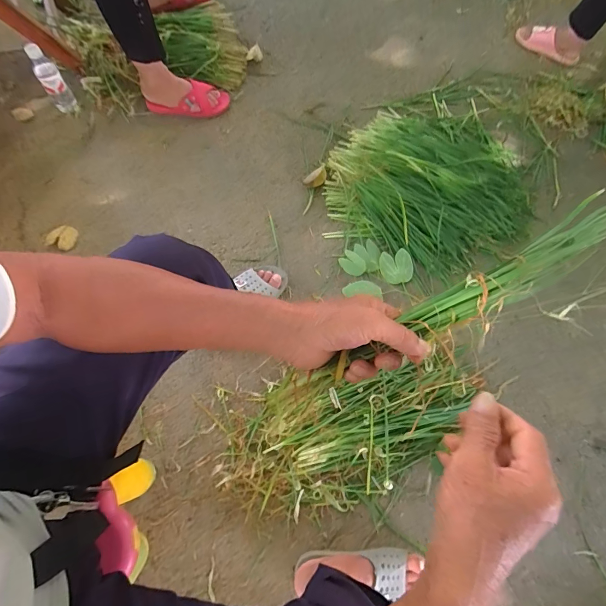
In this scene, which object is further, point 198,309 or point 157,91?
point 157,91

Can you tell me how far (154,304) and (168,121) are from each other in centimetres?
94.7

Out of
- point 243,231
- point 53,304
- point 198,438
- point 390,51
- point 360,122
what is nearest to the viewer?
point 53,304

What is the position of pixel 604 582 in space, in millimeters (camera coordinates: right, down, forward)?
(589, 546, 704)

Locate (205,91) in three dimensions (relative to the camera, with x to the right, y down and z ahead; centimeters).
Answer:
(-28.9, -62.6, 106.7)

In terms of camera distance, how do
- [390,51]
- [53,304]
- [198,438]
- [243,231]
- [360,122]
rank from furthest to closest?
[390,51]
[360,122]
[243,231]
[198,438]
[53,304]

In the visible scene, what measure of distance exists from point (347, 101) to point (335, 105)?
3.7 cm

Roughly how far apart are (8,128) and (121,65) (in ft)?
1.182

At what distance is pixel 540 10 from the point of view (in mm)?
1421

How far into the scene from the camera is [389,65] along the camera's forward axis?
47.93 inches

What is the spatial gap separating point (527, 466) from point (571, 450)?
2.423ft

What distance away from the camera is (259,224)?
96.5cm

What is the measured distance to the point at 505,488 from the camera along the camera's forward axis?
24.8 cm

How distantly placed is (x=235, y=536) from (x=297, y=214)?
763 millimetres

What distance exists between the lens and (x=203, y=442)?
2.504 feet

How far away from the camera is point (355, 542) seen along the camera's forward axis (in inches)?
28.39

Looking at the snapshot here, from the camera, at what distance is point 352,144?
103.0 cm

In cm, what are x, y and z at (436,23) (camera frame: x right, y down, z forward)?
(49.1, -102.8, 132.4)

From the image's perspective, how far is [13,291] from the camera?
282 mm

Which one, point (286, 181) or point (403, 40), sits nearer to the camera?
point (286, 181)

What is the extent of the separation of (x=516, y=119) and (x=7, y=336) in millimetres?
1423

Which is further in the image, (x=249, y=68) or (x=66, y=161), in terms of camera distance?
(x=249, y=68)

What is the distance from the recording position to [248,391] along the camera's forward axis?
2.647ft
